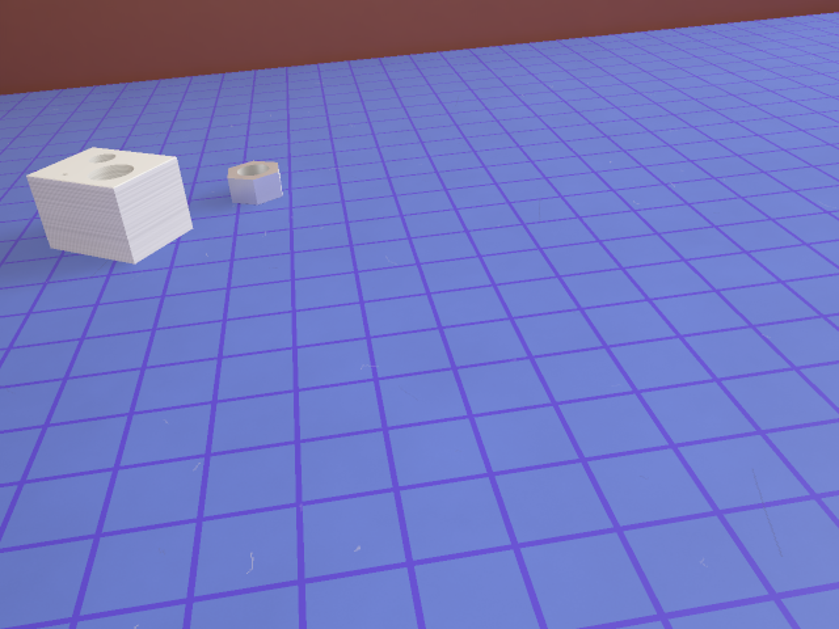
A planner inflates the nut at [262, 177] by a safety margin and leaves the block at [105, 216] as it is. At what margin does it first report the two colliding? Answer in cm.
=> 4.8 centimetres
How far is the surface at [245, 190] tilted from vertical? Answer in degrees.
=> 0 degrees
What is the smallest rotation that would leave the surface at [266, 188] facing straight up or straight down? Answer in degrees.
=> 90 degrees
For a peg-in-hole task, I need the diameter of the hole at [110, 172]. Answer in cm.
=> 3.0 centimetres
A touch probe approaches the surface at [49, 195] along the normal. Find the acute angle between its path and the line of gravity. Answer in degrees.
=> 90 degrees
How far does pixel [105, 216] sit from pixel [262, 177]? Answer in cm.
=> 12.4 centimetres
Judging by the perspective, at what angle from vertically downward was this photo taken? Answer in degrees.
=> 59 degrees
